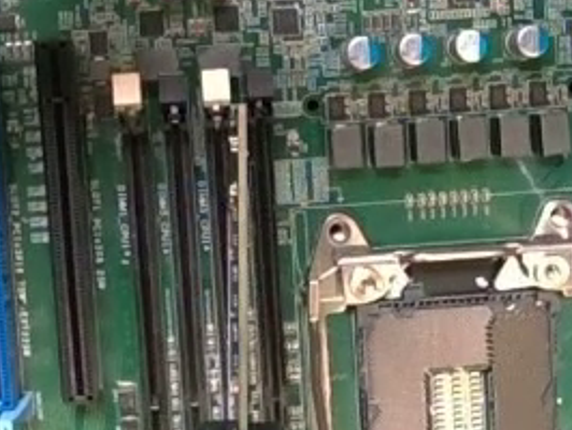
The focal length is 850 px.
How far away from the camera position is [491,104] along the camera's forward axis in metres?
0.220

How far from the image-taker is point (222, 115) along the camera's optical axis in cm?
20.2

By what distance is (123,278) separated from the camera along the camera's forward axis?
0.216 meters

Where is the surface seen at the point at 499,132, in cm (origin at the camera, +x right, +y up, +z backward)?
(5.2, 2.1, -21.6)

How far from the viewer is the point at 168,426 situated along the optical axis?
0.725 ft

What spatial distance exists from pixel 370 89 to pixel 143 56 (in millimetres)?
58

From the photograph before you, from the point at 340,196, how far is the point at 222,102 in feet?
0.141

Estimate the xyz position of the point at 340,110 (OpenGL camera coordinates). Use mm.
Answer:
(13, 27, -216)

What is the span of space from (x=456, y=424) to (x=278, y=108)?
9.4 centimetres

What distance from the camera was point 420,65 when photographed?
0.217 metres

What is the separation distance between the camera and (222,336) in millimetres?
219

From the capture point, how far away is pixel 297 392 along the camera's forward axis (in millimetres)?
224

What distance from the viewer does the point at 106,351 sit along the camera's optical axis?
0.218 m

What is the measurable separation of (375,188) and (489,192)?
29 mm

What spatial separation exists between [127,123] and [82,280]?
0.134 feet

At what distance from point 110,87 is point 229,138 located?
0.033m

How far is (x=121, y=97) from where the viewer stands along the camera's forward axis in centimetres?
19.1

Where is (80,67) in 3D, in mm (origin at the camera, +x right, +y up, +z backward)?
(-52, 37, -207)
